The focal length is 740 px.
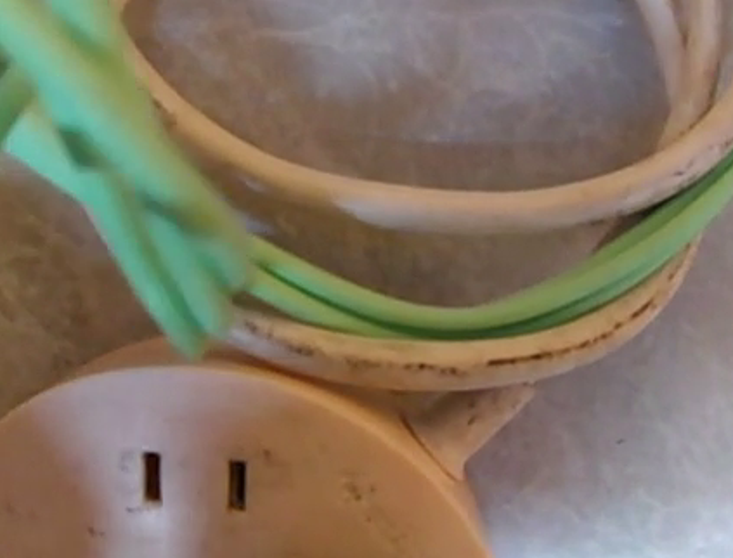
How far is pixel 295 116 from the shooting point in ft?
0.424

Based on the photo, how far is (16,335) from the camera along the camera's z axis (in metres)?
0.130

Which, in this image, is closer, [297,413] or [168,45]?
[297,413]

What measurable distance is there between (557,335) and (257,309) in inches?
1.82

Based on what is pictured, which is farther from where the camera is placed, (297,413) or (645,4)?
(645,4)

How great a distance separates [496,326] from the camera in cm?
11.0

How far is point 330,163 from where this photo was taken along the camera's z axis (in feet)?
0.426

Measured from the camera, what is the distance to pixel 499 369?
0.355 feet

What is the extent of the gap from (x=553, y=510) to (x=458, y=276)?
0.050 m

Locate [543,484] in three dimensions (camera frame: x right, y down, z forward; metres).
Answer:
(0.035, 0.040, 0.135)

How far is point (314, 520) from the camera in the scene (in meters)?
0.102

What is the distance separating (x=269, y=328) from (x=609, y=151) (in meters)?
0.072

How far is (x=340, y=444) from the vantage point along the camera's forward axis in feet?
0.332

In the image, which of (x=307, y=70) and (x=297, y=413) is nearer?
(x=297, y=413)

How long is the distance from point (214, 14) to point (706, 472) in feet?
0.439

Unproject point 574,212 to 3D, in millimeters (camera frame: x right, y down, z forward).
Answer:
(33, -10, 112)

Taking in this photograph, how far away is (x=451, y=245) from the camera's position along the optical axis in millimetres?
132
